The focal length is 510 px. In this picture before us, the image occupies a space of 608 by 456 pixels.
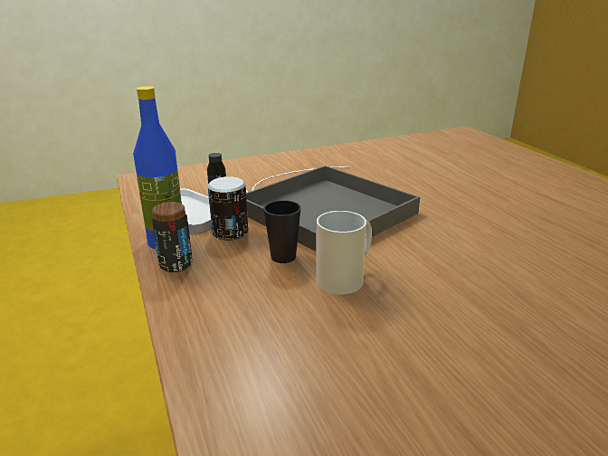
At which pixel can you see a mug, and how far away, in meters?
(341, 251), 0.801 meters

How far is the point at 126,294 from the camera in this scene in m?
2.435

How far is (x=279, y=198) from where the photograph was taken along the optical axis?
1183 millimetres

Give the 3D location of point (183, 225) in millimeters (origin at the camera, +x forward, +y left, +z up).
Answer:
(867, 208, 4)

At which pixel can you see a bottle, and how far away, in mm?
(154, 162), 892 mm

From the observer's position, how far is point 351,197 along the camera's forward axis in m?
1.186

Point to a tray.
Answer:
(334, 195)

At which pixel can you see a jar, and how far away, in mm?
(172, 236), 861 mm

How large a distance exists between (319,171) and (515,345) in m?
0.668

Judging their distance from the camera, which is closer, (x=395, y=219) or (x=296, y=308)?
(x=296, y=308)

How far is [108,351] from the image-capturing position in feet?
6.774

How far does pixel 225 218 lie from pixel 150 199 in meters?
0.146

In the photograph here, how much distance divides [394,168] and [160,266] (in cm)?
71.9

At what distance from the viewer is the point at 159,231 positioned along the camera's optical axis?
85.7 cm

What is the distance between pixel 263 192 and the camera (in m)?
1.153

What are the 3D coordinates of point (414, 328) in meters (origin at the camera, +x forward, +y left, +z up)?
(0.759, -0.163, -0.149)

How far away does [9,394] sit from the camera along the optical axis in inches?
72.63

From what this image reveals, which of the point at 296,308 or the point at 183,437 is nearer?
the point at 183,437

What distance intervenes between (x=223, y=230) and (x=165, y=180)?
0.501 ft

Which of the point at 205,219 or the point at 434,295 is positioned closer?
the point at 434,295

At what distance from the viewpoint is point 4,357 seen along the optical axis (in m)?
2.025
